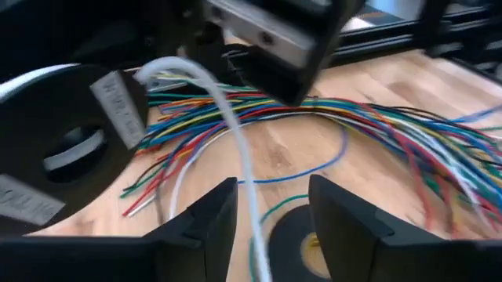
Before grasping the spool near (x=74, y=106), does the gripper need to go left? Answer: yep
